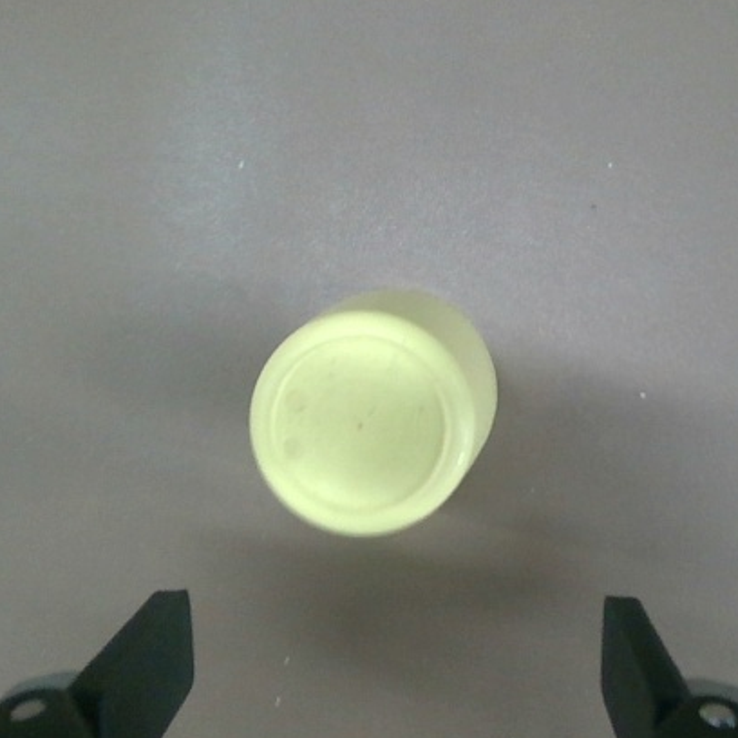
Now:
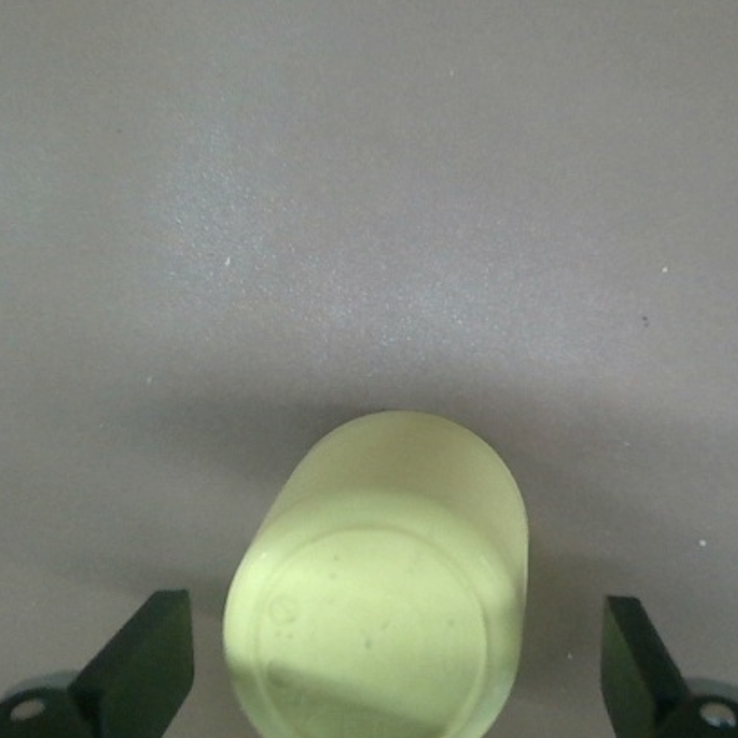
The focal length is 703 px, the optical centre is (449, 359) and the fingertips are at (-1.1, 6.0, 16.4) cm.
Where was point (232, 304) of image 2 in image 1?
[246, 201]
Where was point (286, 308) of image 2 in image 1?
[291, 204]
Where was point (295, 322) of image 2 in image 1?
[299, 217]
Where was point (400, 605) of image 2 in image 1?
[383, 396]
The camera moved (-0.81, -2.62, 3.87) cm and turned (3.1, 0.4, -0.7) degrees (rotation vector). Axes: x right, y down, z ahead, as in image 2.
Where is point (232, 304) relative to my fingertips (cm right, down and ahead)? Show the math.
Same point in image 1: (246, 201)
Lens distortion: small
Without the rotation = (246, 201) rotated by (-3.1, -0.4, 0.7) degrees = (245, 238)
Parallax in y = 238 - 304 = -66 px
Pixels from centre = 238 - 359 = -121 px
Depth = (focal length * move down - pixels from centre * move ahead) / parallax = (703 * (-2.62) - (-121) * 3.87) / (-66) = (-1841.86 - (-468.27)) / (-66) = -1373.59 / (-66) = 20.8 cm
Right of the camera = (x - centre x) * depth / focal length = (232 - 449) * 20.8 / 703 = -6.4 cm
Down from the camera = (y - centre y) * depth / focal length = (304 - 359) * 20.8 / 703 = -1.6 cm
From the fingertips = (right, down, depth) - fingertips = (-6.4, -1.6, 20.8) - (-1.1, 6.0, 16.4) = (-5.3, -7.6, 4.4) cm
Between the fingers? no
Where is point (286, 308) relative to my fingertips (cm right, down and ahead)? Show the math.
Same point in image 1: (291, 204)
Lens distortion: small
Without the rotation = (291, 204) rotated by (-3.1, -0.4, 0.7) degrees = (289, 241)
Parallax in y = 241 - 308 = -67 px
Pixels from centre = 241 - 359 = -118 px
Depth = (focal length * move down - pixels from centre * move ahead) / parallax = (703 * (-2.62) - (-118) * 3.87) / (-67) = (-1841.86 - (-456.66)) / (-67) = -1385.2 / (-67) = 20.7 cm
Right of the camera = (x - centre x) * depth / focal length = (286 - 449) * 20.7 / 703 = -4.8 cm
Down from the camera = (y - centre y) * depth / focal length = (308 - 359) * 20.7 / 703 = -1.5 cm
From the fingertips = (right, down, depth) - fingertips = (-4.8, -1.5, 20.7) - (-1.1, 6.0, 16.4) = (-3.7, -7.5, 4.3) cm
Between the fingers? no
